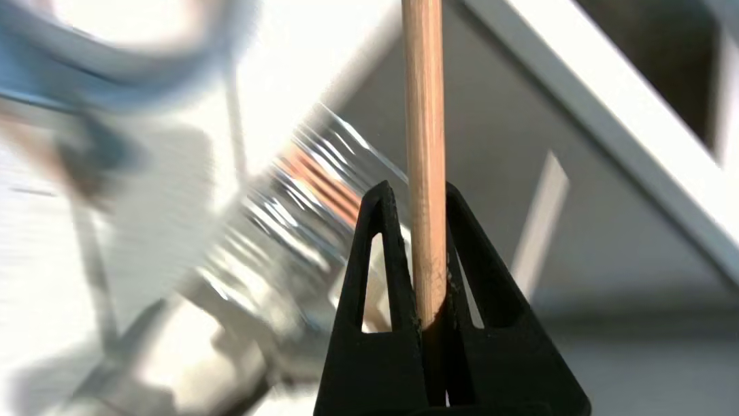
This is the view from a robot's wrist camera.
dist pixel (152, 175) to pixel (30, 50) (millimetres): 92
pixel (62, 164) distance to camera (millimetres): 241
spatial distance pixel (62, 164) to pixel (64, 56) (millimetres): 63
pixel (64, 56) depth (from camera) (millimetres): 252
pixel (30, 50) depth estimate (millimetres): 245
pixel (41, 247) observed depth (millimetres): 228
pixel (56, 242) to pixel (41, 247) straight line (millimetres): 7
